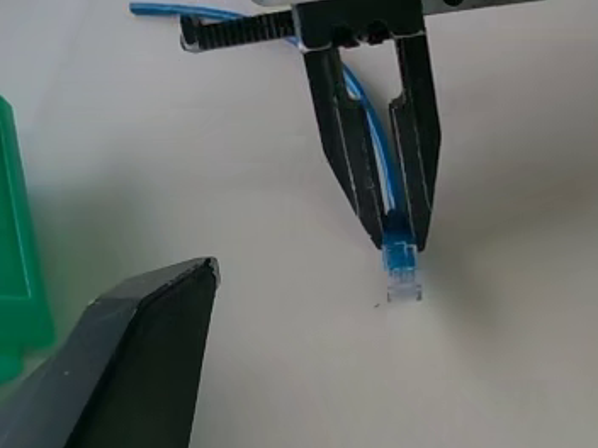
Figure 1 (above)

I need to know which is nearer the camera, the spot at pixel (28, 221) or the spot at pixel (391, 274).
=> The spot at pixel (391, 274) is nearer the lens.
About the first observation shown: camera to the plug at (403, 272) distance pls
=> I'd say 8.4 in.
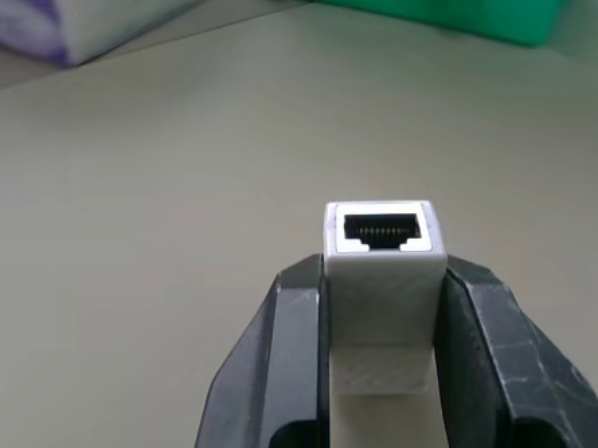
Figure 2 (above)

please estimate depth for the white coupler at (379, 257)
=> It's about 3.3 in away.
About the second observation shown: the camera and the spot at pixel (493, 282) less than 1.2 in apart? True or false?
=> false
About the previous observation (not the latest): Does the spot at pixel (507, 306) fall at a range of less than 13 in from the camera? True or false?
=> true
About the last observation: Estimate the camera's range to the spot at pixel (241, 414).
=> Roughly 2.4 in.
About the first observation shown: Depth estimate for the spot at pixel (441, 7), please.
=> It's roughly 7.5 in from the lens.
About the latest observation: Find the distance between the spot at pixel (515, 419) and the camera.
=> Roughly 2.2 in from the viewpoint.
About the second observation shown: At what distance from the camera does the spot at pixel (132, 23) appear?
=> Maybe 8.7 in.
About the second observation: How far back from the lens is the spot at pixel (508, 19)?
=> Looks like 8.2 in.
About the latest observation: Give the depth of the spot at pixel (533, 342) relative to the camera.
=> Close to 2.6 in.
